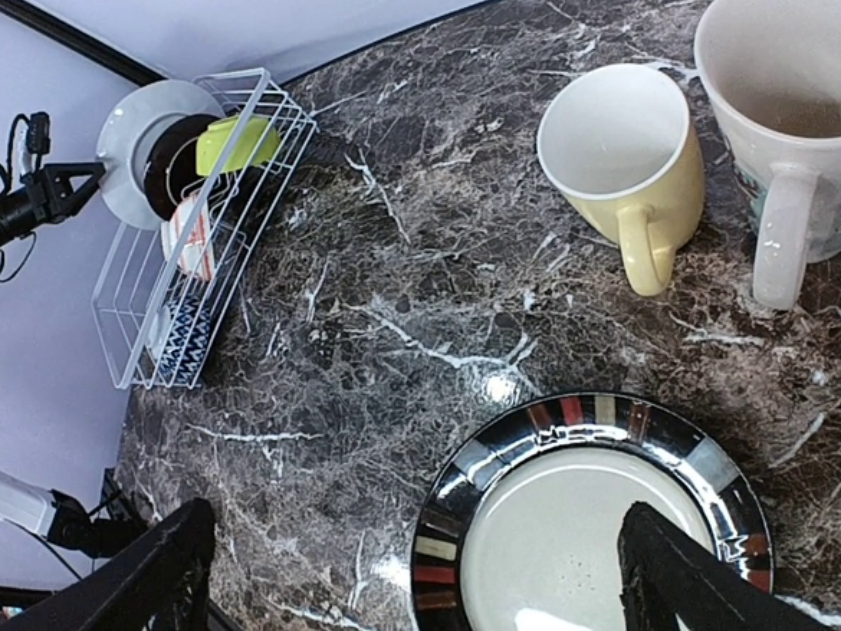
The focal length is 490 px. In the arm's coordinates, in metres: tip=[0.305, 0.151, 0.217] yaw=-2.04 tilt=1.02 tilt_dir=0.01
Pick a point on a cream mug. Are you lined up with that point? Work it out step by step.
Cream mug: pixel (797, 85)
Where the gripper would land if it went straight down: (636, 494)
Gap right in the image ≈ 0.140 m
Gap up in the image ≈ 0.173 m
Image right, in the arm's axes = (cos(yaw), sin(yaw)) = (cos(-2.04), sin(-2.04)) = (-0.452, -0.892)
Image up, in the arm's axes = (-sin(yaw), cos(yaw)) = (0.892, -0.452)
Move = gap right · image right + gap up · image up = 0.140 · (-0.452, -0.892) + 0.173 · (0.892, -0.452) = (0.091, -0.203) m
Target = tip + move = (0.305, 0.151) + (0.091, -0.203) = (0.396, -0.052) m
Distance to move = √(0.091² + (-0.203)²) = 0.222 m
Lined up (within 0.02 m)? 0.222 ≥ 0.02, so no
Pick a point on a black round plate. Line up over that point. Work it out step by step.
Black round plate: pixel (591, 516)
Where the gripper would land if it went straight down: (636, 494)
Gap right in the image ≈ -0.027 m
Gap up in the image ≈ -0.010 m
Image right, in the arm's axes = (cos(yaw), sin(yaw)) = (cos(-2.04), sin(-2.04)) = (-0.452, -0.892)
Image up, in the arm's axes = (-sin(yaw), cos(yaw)) = (0.892, -0.452)
Move = gap right · image right + gap up · image up = -0.027 · (-0.452, -0.892) + (-0.010) · (0.892, -0.452) = (0.003, 0.029) m
Target = tip + move = (0.305, 0.151) + (0.003, 0.029) = (0.308, 0.180) m
Distance to move = √(0.003² + 0.029²) = 0.029 m
Lined up already (within 0.02 m)? 0.029 ≥ 0.02, so no
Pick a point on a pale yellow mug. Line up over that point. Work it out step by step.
Pale yellow mug: pixel (613, 150)
Where the gripper would land if it went straight down: (636, 494)
Gap right in the image ≈ 0.029 m (as if seen from straight overhead; perspective puts the point's pixel left of the landing spot)
Gap up in the image ≈ 0.181 m
Image right, in the arm's axes = (cos(yaw), sin(yaw)) = (cos(-2.04), sin(-2.04)) = (-0.452, -0.892)
Image up, in the arm's axes = (-sin(yaw), cos(yaw)) = (0.892, -0.452)
Move = gap right · image right + gap up · image up = 0.029 · (-0.452, -0.892) + 0.181 · (0.892, -0.452) = (0.148, -0.108) m
Target = tip + move = (0.305, 0.151) + (0.148, -0.108) = (0.453, 0.043) m
Distance to move = √(0.148² + (-0.108)²) = 0.183 m
Lined up already (within 0.02 m)? 0.183 ≥ 0.02, so no
